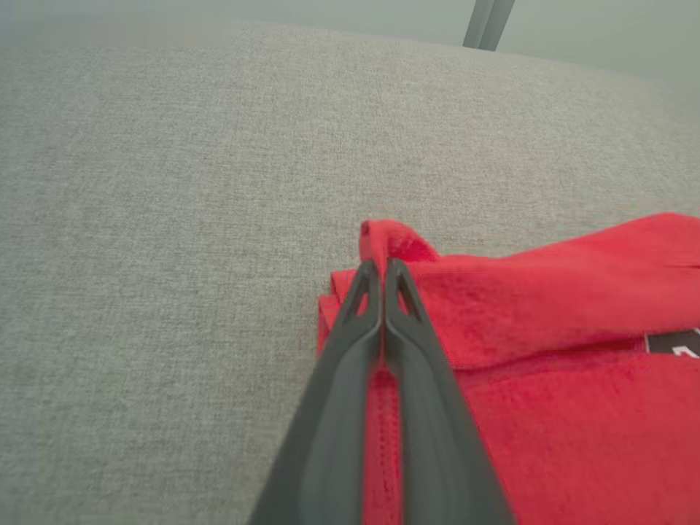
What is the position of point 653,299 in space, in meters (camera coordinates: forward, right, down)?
(0.148, 0.136, 0.017)

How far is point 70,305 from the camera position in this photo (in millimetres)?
144

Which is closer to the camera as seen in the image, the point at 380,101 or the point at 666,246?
the point at 666,246

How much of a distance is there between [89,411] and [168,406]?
0.026m

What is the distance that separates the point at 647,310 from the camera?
0.145 metres

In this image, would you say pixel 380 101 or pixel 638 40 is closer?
pixel 380 101

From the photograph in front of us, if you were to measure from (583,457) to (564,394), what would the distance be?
0.071 feet

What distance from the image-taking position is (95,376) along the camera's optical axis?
0.131m

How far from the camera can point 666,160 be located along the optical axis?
235mm

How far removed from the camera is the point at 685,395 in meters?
0.134

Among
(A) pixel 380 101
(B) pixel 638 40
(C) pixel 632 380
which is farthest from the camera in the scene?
(B) pixel 638 40

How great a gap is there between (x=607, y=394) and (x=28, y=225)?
0.256 m

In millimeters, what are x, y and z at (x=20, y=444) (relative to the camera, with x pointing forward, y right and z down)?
(119, -108, 60)

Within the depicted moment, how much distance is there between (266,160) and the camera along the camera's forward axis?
197 mm

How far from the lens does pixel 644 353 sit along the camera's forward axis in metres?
0.143

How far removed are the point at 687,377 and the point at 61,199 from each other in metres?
0.291

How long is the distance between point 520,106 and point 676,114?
0.164 m

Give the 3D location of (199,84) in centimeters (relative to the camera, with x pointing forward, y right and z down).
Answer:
(23.6, -10.0, -11.9)

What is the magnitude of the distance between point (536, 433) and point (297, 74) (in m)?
0.260

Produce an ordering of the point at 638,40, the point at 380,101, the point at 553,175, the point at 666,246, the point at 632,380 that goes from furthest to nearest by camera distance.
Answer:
the point at 638,40
the point at 380,101
the point at 553,175
the point at 666,246
the point at 632,380

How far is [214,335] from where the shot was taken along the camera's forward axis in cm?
14.2

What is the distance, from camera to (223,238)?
0.545 ft

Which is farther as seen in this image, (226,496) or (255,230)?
(255,230)
